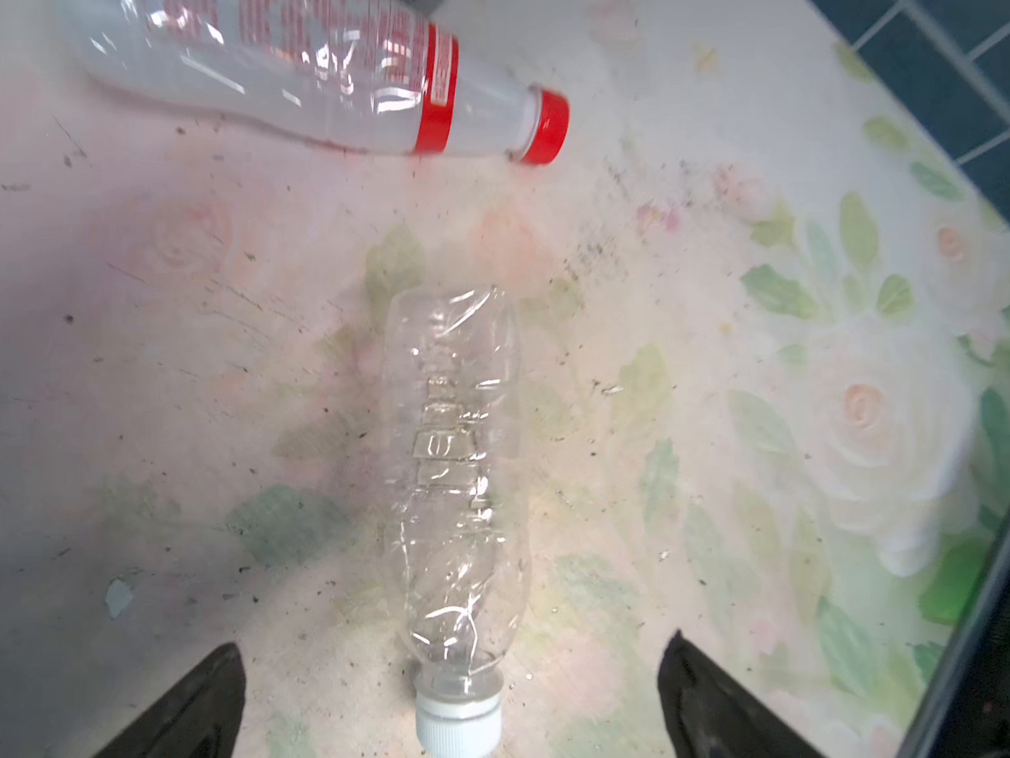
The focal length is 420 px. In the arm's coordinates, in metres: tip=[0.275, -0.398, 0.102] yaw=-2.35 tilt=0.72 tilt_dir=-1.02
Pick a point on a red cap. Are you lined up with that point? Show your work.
Red cap: at (556, 112)
Going straight down, the gripper lands at: (410, 606)
Offset right in the image ≈ 0.066 m
Offset up in the image ≈ 0.209 m
Image right, in the arm's axes = (cos(yaw), sin(yaw)) = (cos(-2.35), sin(-2.35)) = (-0.703, -0.711)
Image up, in the arm's axes = (-sin(yaw), cos(yaw)) = (0.711, -0.703)
Move = offset right × image right + offset up × image up = 0.066 × (-0.703, -0.711) + 0.209 × (0.711, -0.703) = (0.102, -0.194) m
Target = tip + move = (0.275, -0.398) + (0.102, -0.194) = (0.377, -0.592) m
Length of the move = √(0.102² + (-0.194)²) = 0.219 m
Lined up (within 0.02 m)? 0.219 ≥ 0.02, so no
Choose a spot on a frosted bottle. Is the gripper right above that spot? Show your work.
Frosted bottle: at (354, 74)
Going straight down, the gripper lands at: (410, 606)
Offset right in the image ≈ -0.028 m
Offset up in the image ≈ 0.188 m
Image right, in the arm's axes = (cos(yaw), sin(yaw)) = (cos(-2.35), sin(-2.35)) = (-0.703, -0.711)
Image up, in the arm's axes = (-sin(yaw), cos(yaw)) = (0.711, -0.703)
Move = offset right × image right + offset up × image up = -0.028 × (-0.703, -0.711) + 0.188 × (0.711, -0.703) = (0.153, -0.112) m
Target = tip + move = (0.275, -0.398) + (0.153, -0.112) = (0.428, -0.510) m
Length of the move = √(0.153² + (-0.112)²) = 0.190 m
Lined up (within 0.02 m)? 0.190 ≥ 0.02, so no
